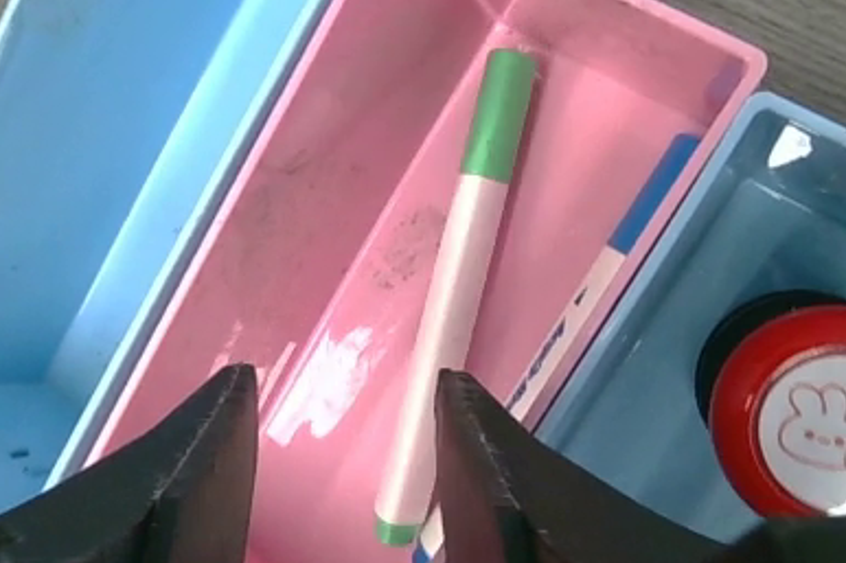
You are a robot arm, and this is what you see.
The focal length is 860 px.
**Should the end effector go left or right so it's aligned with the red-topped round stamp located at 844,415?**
right

